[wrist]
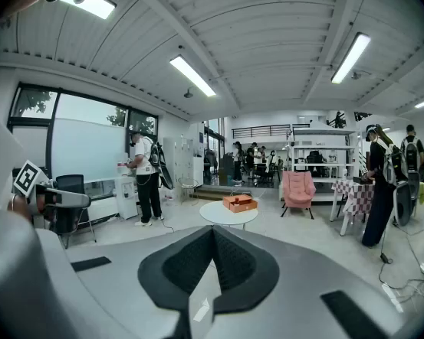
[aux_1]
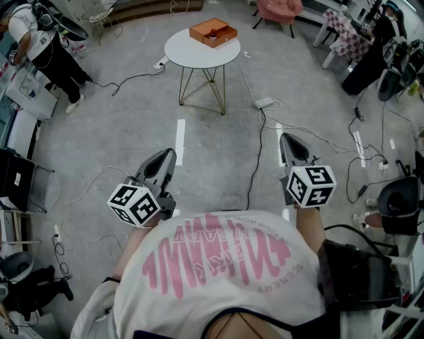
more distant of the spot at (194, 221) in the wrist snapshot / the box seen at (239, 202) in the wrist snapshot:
the spot at (194, 221) in the wrist snapshot
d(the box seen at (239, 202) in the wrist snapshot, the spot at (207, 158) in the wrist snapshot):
4.5 m
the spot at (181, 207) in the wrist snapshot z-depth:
2.8 m
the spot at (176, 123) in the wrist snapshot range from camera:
3.8 m
